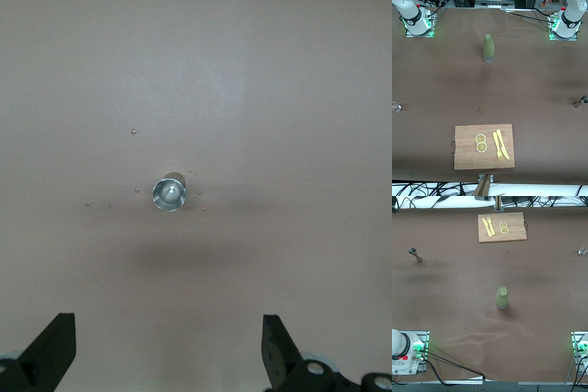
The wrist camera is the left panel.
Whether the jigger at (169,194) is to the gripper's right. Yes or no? no
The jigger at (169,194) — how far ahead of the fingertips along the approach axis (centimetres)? 30.0 centimetres
